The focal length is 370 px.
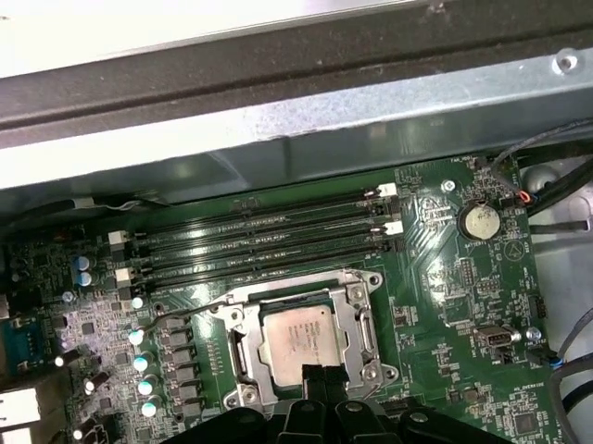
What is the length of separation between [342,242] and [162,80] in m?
0.16

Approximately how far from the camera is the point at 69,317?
21.2 cm

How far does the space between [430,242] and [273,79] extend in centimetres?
17.5

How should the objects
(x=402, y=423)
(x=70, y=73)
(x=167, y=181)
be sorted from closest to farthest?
(x=70, y=73)
(x=402, y=423)
(x=167, y=181)

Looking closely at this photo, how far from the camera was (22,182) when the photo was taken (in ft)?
0.21

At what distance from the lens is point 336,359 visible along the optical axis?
205 millimetres

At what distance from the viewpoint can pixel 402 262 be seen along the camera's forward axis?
0.21 meters

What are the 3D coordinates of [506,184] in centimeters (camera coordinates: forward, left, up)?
(20.1, -11.6, 2.4)

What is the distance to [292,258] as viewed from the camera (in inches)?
8.29

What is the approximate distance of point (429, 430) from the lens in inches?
3.74

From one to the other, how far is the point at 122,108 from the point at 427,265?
0.19m

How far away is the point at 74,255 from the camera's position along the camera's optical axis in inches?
8.34

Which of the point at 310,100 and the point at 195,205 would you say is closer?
the point at 310,100

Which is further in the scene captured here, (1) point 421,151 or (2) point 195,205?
(2) point 195,205

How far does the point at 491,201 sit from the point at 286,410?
17.1cm

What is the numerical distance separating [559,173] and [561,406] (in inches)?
5.47

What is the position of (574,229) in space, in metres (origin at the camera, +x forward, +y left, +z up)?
(0.229, -0.176, -0.002)

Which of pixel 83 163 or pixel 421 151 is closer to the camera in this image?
pixel 83 163

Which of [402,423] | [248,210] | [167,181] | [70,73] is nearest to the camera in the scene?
[70,73]

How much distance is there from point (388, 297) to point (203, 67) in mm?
180

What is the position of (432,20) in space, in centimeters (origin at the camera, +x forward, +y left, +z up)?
(6.2, -2.3, 3.5)

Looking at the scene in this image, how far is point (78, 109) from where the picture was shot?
0.204ft

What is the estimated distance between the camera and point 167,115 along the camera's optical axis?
0.06 meters
